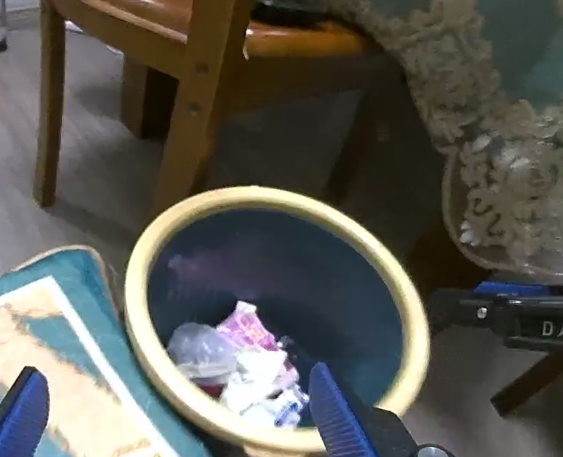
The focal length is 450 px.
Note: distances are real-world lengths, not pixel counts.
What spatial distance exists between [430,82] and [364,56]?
0.254 feet

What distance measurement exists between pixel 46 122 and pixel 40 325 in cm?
42.9

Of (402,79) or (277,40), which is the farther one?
(402,79)

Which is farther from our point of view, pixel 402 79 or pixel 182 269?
pixel 402 79

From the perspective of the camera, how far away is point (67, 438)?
0.245 m

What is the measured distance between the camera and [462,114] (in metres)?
0.431

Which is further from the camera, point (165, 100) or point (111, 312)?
point (165, 100)

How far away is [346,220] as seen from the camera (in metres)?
0.452

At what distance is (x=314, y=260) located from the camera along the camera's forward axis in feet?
1.560

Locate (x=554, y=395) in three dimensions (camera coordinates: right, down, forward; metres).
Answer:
(0.580, 0.316, 0.743)

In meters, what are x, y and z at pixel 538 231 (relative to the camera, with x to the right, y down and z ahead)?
(0.262, -0.002, 0.397)

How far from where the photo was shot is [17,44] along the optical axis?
1.127 metres

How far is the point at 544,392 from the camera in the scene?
74.1cm

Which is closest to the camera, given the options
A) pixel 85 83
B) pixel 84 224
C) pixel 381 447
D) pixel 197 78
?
pixel 381 447

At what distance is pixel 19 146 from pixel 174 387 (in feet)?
2.442

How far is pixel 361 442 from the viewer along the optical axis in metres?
0.089

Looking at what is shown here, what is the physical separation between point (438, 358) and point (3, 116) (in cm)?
102.2

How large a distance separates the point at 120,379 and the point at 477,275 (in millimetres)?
384

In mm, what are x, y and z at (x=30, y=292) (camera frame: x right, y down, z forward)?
(-196, 49, 309)

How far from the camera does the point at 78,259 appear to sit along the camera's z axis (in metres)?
0.362

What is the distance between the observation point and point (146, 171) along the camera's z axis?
0.839 m

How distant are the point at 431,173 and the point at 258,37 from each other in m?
0.323

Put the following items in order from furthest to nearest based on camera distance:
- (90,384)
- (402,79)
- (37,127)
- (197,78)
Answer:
(37,127), (402,79), (197,78), (90,384)
